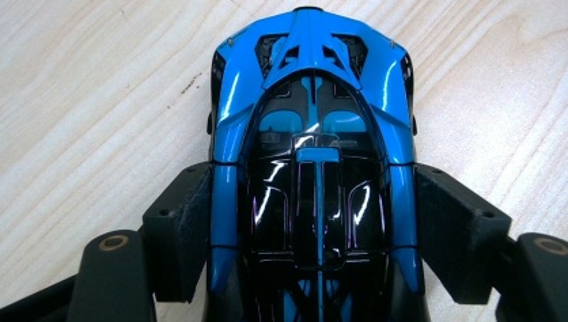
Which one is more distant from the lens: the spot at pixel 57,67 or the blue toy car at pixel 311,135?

the spot at pixel 57,67

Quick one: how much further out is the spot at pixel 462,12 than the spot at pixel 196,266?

2.1in

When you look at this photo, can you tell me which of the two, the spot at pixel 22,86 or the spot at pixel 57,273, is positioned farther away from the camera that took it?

the spot at pixel 22,86

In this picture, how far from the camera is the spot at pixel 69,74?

5.4in

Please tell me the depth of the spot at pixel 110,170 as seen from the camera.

4.9in

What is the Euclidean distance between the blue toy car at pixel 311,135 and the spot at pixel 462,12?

3.9in

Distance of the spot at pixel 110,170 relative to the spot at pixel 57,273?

1.8in

